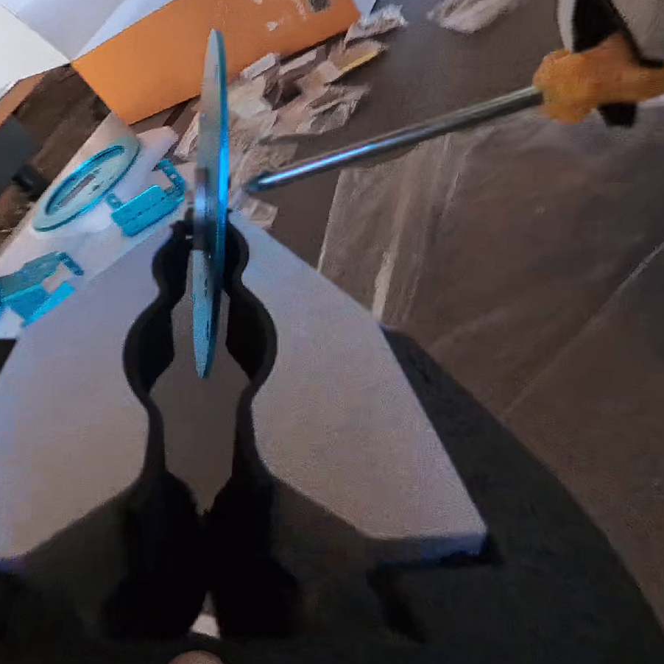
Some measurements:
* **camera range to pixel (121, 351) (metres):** 0.087
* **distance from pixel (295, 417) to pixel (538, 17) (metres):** 0.336
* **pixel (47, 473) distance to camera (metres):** 0.069
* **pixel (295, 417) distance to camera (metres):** 0.083
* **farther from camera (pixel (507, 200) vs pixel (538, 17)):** pixel (538, 17)
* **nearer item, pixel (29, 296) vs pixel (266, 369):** pixel (266, 369)
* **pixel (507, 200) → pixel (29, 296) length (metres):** 0.312
